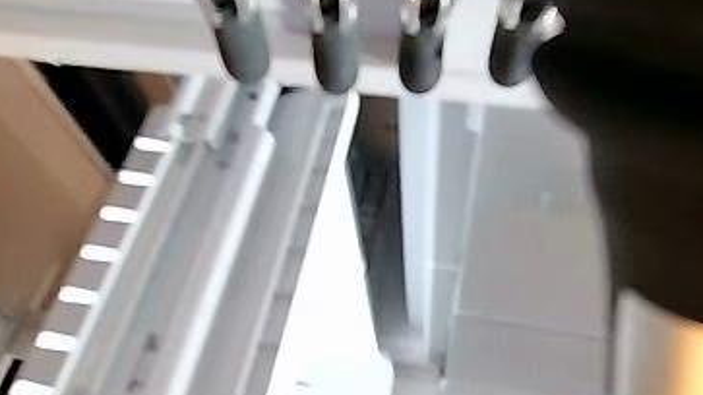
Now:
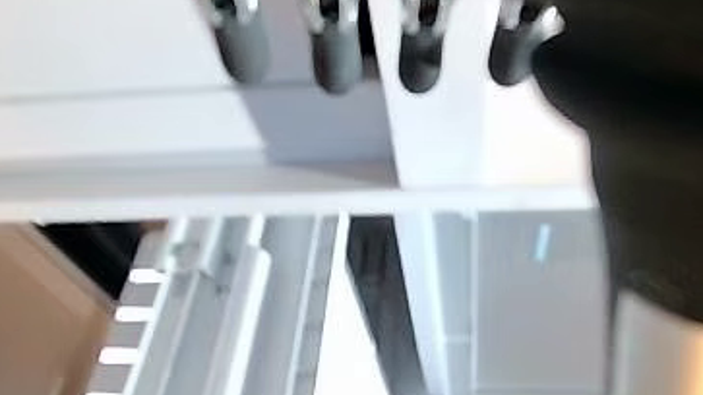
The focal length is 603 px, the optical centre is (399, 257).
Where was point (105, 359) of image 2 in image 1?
[105, 215]
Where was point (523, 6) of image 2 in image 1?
on the gripper
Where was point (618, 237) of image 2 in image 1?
on the gripper
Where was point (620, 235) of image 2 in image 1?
on the gripper
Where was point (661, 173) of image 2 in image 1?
on the gripper
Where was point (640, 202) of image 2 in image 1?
on the gripper
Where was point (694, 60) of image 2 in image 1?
on the gripper
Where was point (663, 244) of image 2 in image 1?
on the gripper
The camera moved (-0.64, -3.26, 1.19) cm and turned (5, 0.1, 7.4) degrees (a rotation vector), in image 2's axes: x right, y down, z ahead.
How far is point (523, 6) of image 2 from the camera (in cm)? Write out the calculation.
In image 1: it moves with the camera, so can't triangulate
Estimated depth ≈ 14.1 cm
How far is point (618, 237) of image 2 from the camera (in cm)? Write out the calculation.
In image 1: it moves with the camera, so can't triangulate
Estimated depth ≈ 7.4 cm
